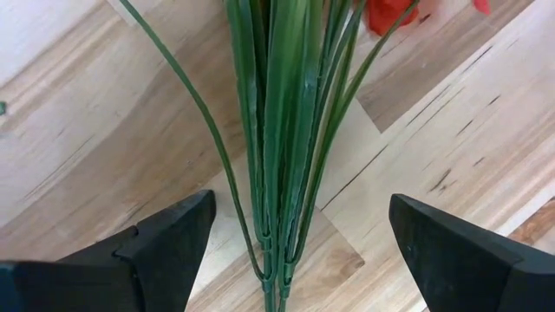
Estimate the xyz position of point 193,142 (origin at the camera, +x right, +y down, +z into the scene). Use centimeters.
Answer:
(-2.9, -0.5, 9.7)

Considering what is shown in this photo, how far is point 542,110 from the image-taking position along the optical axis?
4.59 inches

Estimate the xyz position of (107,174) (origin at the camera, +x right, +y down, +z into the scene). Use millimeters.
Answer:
(-58, 6, 94)

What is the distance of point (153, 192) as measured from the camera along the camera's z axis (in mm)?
98

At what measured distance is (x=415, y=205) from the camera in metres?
0.096

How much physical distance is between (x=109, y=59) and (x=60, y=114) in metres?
0.024

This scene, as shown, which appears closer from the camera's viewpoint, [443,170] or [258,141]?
[258,141]

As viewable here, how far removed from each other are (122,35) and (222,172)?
0.053 metres

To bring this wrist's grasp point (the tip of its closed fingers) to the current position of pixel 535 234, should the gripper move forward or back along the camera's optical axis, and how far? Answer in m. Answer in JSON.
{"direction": "forward", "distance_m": 0.021}

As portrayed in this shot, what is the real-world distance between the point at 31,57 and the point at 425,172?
0.466 feet

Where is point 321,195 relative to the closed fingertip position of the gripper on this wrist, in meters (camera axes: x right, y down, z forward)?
(0.006, -0.005, -0.001)

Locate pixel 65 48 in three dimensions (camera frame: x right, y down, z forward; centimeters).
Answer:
(-6.5, -3.3, 8.4)

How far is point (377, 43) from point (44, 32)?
0.348 ft

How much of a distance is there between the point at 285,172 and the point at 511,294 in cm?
6.6

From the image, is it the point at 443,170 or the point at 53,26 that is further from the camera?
the point at 443,170

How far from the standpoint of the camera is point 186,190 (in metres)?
0.099

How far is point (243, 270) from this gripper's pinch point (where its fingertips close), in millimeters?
35

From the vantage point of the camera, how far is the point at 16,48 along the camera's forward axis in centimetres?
8.2

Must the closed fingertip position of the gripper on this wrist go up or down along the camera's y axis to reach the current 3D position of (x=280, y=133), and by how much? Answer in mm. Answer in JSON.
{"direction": "up", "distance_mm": 27}

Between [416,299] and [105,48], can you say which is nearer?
[105,48]

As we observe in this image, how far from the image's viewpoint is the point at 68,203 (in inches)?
3.70

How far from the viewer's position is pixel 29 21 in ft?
0.267

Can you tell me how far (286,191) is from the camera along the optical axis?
0.099 m

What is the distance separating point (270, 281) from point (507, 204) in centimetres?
11.0

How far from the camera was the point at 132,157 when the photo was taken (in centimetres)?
9.4
